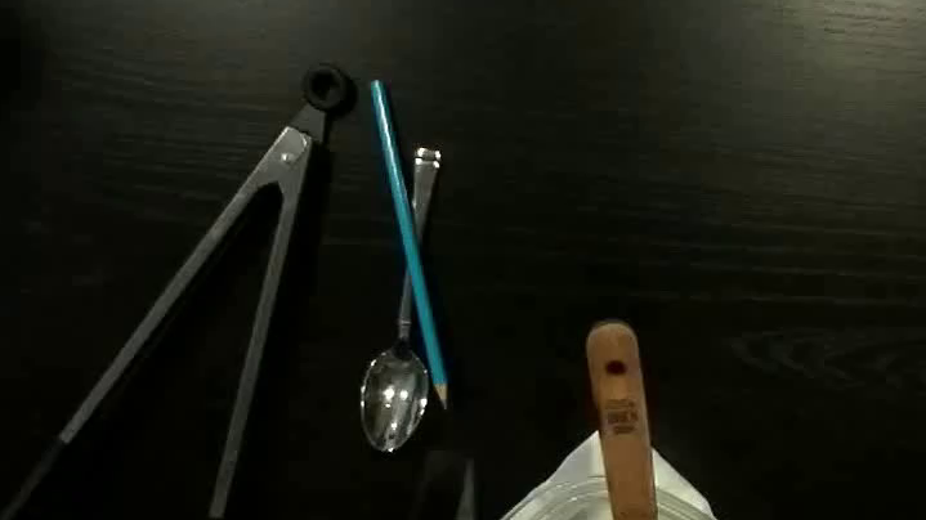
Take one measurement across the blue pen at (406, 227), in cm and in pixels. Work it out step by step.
Real size ≈ 17.3 cm
Edge pixels: (374, 81), (445, 405)
Size in the image = √((445 - 374)² + (405 - 81)²) = 332 px
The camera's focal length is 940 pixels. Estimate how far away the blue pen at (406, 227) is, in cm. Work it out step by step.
Depth = focal length · real size / size in the image = 940 · 17.3 / 332 = 49.0 cm
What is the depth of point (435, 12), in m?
0.485
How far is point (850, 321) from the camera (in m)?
0.497
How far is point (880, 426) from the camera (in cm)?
50.7
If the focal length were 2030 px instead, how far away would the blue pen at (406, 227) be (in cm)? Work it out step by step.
Depth = focal length · real size / size in the image = 2030 · 17.3 / 332 = 105.8 cm
